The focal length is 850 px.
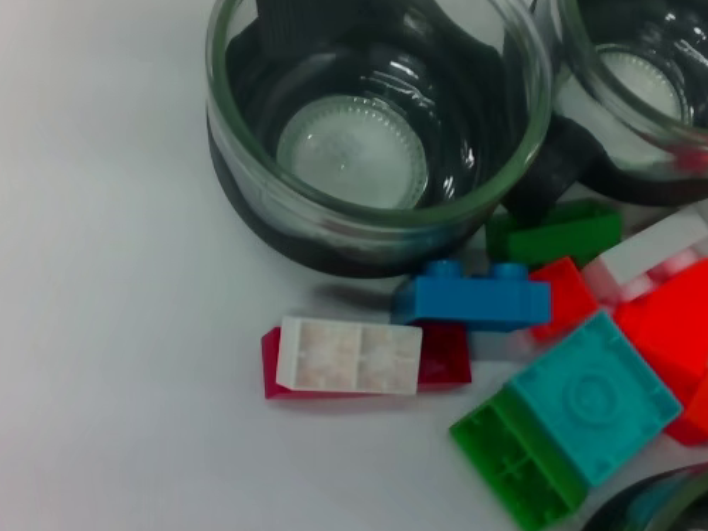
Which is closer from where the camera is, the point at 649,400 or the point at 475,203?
the point at 475,203

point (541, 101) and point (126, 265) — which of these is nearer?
point (541, 101)

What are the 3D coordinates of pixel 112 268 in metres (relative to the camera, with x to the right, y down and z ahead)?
(-0.059, 0.001, 0.212)

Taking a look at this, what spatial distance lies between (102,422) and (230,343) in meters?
0.034

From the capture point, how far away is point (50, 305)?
207 mm

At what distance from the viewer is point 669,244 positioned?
225 mm

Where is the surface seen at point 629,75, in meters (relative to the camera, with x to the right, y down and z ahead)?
(0.079, -0.055, 0.246)

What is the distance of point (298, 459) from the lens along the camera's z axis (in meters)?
0.204

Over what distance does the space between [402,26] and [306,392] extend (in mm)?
94

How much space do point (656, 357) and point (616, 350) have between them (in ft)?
0.033

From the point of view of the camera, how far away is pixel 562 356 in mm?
211

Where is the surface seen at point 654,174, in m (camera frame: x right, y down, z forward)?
(0.073, -0.022, 0.208)

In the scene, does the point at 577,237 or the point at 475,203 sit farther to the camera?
the point at 577,237

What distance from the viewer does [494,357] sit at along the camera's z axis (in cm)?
21.8

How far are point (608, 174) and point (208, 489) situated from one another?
0.404ft

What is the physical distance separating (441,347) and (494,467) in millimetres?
31

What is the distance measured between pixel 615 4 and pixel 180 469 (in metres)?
0.168

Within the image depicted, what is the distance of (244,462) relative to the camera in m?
0.202

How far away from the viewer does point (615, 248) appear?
223mm

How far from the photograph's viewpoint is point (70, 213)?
215 millimetres

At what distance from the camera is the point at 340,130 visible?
232mm
